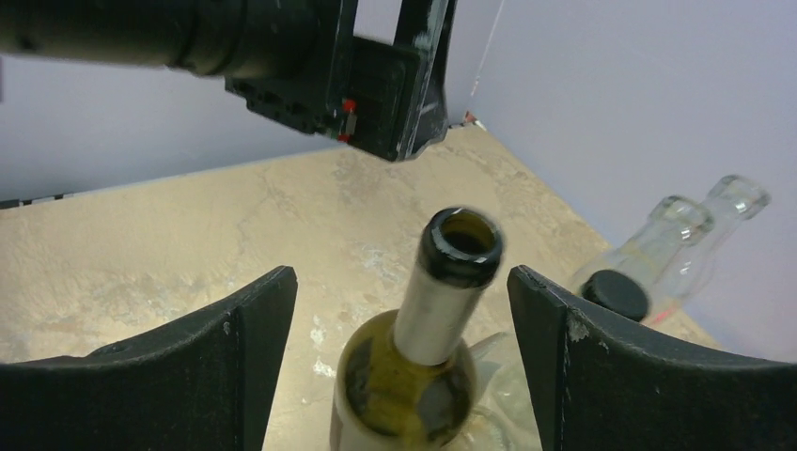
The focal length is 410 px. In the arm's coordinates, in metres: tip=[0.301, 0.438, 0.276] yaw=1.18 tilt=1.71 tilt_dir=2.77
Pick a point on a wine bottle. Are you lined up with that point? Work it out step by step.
Wine bottle: at (405, 382)
Spot straight below the gripper: (383, 348)
Offset right in the image ~ 0.011 m
Offset up in the image ~ -0.012 m
Image right, in the arm's axes = (cos(yaw), sin(yaw)) = (cos(1.18), sin(1.18)) = (0.381, 0.925)
Image up, in the arm's axes = (-sin(yaw), cos(yaw)) = (-0.925, 0.381)
Move = offset right * image right + offset up * image up = 0.011 * (0.381, 0.925) + (-0.012) * (-0.925, 0.381) = (0.015, 0.006) m
Goal = tip + move = (0.301, 0.438) + (0.015, 0.006) = (0.316, 0.444) m
Length of the move = sqrt(0.015**2 + 0.006**2) = 0.016 m
Lined up (within 0.02 m)? 0.016 < 0.02, so yes
